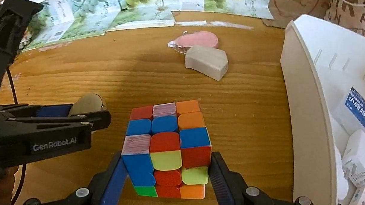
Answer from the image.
How wide do my fingers need to spread to hold the puzzle cube @ 166,149 in inches? -> 2.1
